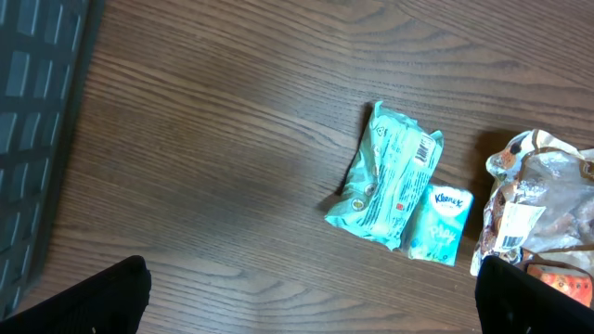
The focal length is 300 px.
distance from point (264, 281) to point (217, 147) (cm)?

14.4

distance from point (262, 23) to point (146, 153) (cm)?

16.1

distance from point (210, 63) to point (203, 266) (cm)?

19.7

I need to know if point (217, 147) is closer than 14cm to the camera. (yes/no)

No.

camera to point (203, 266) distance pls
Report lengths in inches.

11.9

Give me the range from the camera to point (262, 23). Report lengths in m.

0.273

